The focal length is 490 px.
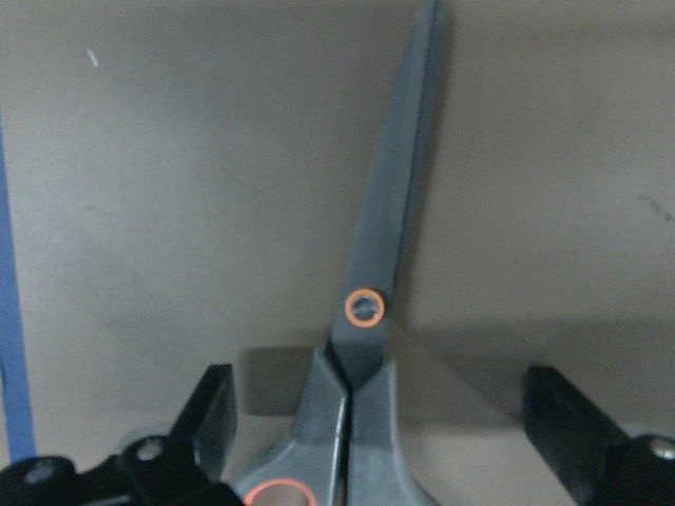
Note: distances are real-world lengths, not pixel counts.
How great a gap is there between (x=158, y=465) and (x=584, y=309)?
0.357 feet

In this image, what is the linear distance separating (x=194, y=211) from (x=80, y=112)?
0.140 feet

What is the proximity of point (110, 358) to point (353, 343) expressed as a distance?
75 mm

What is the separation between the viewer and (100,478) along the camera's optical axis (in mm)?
90

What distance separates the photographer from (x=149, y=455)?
94 millimetres

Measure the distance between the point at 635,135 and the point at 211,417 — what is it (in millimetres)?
124

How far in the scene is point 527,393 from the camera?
0.13 metres

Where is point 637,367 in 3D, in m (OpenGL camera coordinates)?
(0.079, -0.031, -0.131)

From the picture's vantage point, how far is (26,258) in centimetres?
14.6

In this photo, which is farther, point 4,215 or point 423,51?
point 4,215

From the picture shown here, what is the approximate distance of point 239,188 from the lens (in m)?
0.14

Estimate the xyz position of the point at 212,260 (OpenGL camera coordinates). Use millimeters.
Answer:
(-37, -3, -139)

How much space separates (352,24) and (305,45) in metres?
0.01

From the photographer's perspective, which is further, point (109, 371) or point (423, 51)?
point (109, 371)

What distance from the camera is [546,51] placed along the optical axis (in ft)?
0.40

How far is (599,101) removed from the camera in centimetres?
12.2

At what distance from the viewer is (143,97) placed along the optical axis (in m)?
0.14

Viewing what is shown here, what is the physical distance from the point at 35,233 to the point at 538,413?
0.15 meters

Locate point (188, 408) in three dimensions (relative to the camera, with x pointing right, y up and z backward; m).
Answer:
(-0.035, -0.036, -0.112)

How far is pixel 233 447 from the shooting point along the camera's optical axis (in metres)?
0.15
